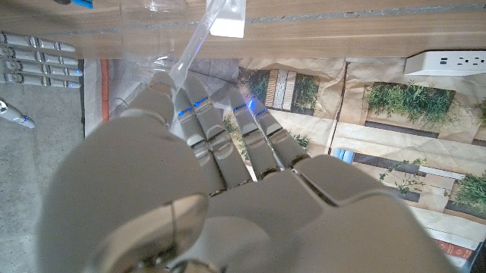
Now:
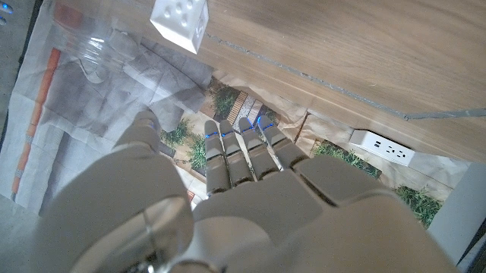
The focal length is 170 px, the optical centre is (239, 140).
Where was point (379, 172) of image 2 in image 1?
[452, 93]
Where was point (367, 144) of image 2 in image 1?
[431, 65]
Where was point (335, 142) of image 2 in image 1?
[387, 80]
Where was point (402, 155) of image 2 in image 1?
[480, 60]
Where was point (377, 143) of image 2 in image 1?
[443, 60]
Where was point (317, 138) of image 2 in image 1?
[366, 83]
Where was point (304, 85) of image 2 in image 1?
[345, 28]
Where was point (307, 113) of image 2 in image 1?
[347, 63]
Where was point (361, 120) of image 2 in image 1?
[417, 40]
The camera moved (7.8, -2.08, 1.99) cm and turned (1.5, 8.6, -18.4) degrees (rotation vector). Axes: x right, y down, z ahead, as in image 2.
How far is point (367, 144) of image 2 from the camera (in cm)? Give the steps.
Match in image 1: (431, 65)
Lens distortion: small, but non-square pixels can throw off triangulation
Depth ~ 48.9 cm
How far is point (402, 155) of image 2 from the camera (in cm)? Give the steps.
Match in image 1: (480, 60)
Lens distortion: small, but non-square pixels can throw off triangulation
Depth ~ 47.5 cm
